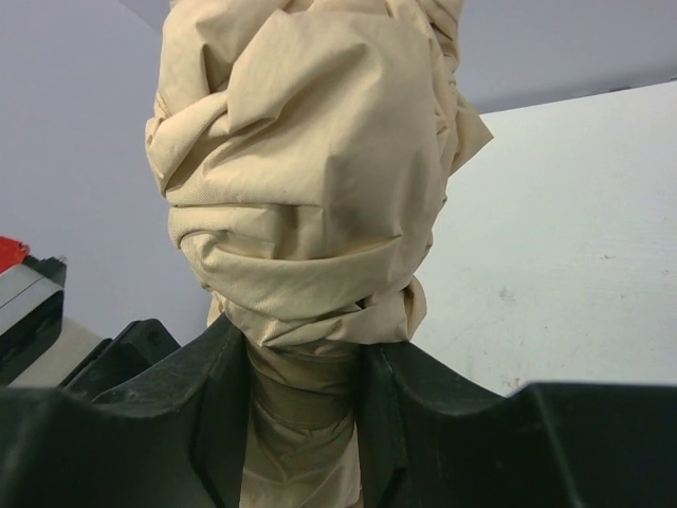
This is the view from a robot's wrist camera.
Operator: What's the camera depth reading for pixel (289, 282)? A rough figure will do.
Robot: ~3 in
Operator: What depth does the camera see pixel (475, 337) at? A rough figure will do.
Robot: ~20 in
Operator: What's the 3D distance pixel (627, 35) to pixel (475, 337)? A rough figure will do.
Robot: ~13 in
Operator: Depth-wise, which is further back, pixel (461, 287) or pixel (530, 470)?
Robot: pixel (461, 287)
Operator: Please report the distance between the lens and pixel (335, 391). A rough figure will do.
Robot: ~4 in
Operator: Is the distance from the camera to pixel (627, 35) smaller than the distance from the camera to pixel (583, 95)? Write 1 for yes and 0 for no.
Robot: 1
Operator: Estimate, in the real 3D scene, the distance from pixel (289, 282) to pixel (461, 287). A rough figure will do.
Robot: ~19 in
